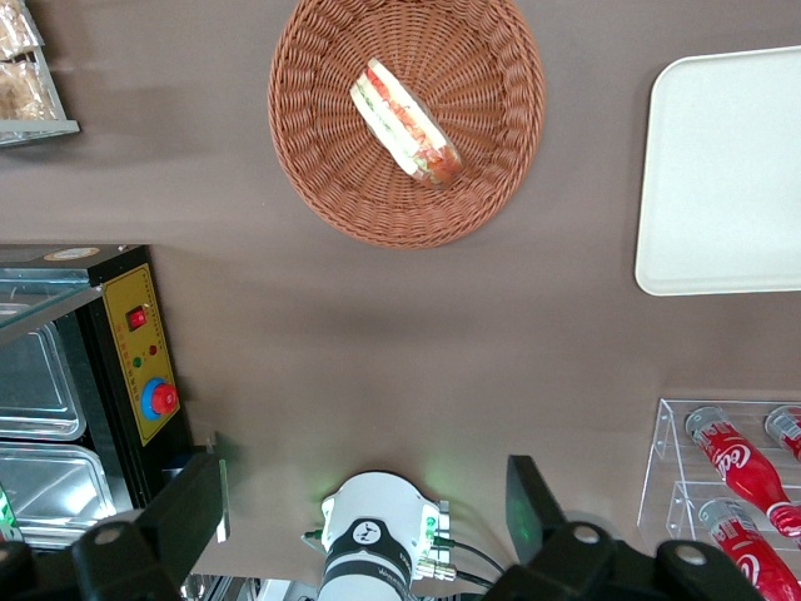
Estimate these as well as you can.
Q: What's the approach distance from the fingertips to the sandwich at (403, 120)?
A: 345 mm
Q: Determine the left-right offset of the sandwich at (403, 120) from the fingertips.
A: 14 mm right
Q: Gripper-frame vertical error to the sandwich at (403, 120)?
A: 180 mm up
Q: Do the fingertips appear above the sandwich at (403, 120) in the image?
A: no
